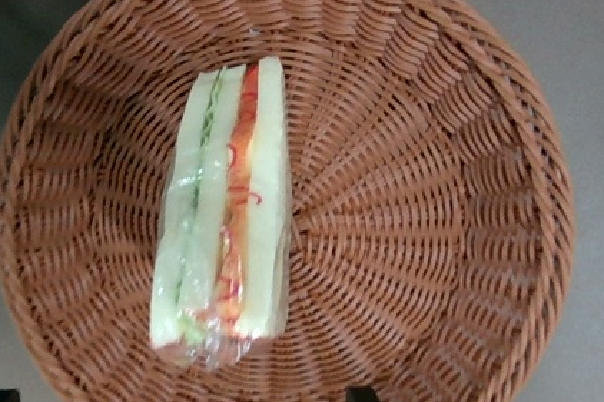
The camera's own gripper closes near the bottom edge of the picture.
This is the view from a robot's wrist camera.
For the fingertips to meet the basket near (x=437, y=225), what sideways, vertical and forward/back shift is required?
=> 0.112 m to the right, 0.025 m up, 0.145 m forward
